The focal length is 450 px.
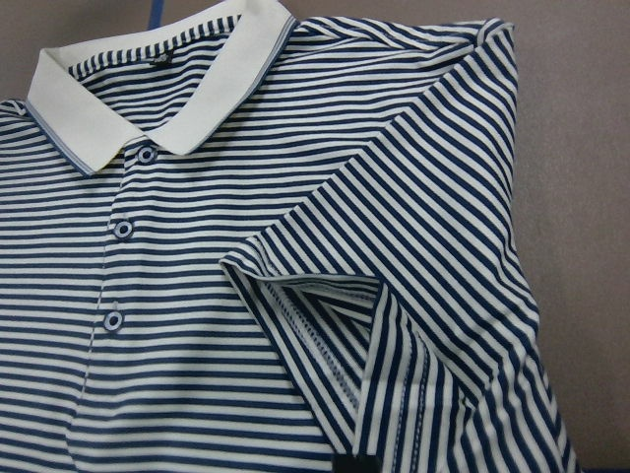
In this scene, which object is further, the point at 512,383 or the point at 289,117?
the point at 289,117

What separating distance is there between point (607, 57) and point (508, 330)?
0.496ft

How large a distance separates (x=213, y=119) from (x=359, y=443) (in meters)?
0.188

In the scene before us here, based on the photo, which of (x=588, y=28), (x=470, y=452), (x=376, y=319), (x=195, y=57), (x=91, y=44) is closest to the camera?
(x=470, y=452)

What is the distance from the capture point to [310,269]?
21.9cm

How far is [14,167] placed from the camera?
307mm

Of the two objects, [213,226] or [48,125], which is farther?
[48,125]

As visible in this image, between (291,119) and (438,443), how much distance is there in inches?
6.99

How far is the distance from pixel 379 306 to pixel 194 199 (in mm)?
125

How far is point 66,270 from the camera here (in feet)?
0.854

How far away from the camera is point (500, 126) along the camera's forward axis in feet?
0.694

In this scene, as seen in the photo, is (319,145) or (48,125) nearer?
(319,145)

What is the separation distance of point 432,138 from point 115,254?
17.7cm

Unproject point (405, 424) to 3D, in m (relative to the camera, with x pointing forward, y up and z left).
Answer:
(0.175, -0.073, -0.034)

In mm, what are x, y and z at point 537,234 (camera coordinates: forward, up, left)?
(202, 0, -99)

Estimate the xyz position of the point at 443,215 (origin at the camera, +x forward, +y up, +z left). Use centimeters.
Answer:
(20.4, 0.9, -5.7)

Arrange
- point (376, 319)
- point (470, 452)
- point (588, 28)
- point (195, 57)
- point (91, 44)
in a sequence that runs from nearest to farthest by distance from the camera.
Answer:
point (470, 452) → point (376, 319) → point (588, 28) → point (195, 57) → point (91, 44)

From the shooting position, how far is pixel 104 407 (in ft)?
0.725

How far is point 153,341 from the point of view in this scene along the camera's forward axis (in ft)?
0.746

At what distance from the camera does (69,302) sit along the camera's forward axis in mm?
251

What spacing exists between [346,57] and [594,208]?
15.3 cm

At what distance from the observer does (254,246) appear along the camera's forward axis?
233mm

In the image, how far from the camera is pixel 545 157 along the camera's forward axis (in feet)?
0.704
